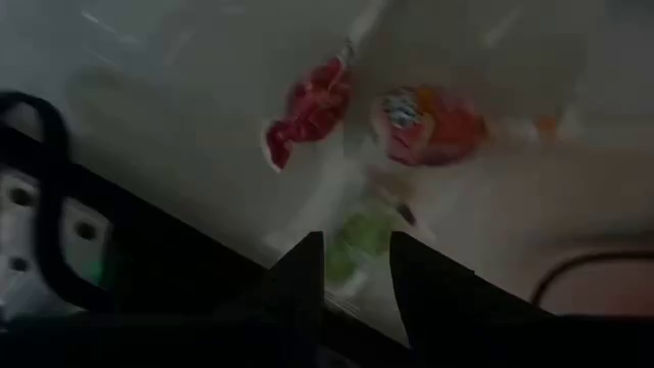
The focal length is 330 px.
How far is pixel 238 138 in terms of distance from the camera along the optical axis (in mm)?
143

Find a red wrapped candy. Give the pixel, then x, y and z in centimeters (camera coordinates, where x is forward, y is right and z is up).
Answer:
(306, 107), at (12.7, -0.9, 3.0)

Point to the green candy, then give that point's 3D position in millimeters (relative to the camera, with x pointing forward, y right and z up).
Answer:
(360, 230), at (159, 15, -21)

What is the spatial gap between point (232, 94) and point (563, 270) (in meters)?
0.163

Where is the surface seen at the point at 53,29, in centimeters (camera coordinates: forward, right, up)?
(13.1, -11.1, 6.3)

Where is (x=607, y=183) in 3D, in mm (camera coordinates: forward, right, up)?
(122, 104, 1)

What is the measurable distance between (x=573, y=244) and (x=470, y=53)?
0.094 m

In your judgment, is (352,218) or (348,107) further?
(352,218)

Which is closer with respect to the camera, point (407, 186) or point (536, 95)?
point (536, 95)

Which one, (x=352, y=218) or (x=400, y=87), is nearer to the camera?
(x=400, y=87)

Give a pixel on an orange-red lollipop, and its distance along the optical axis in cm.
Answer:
[424,129], 12.6 cm

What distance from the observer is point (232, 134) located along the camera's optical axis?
0.467 feet

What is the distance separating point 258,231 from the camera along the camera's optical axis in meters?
0.171

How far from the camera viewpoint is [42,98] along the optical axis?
15.1cm

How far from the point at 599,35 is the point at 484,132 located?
0.138 ft

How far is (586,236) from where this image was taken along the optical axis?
136 mm

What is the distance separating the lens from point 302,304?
0.061m

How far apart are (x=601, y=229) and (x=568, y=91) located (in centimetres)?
6.3

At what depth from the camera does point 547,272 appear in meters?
0.149

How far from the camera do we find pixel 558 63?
0.105 metres
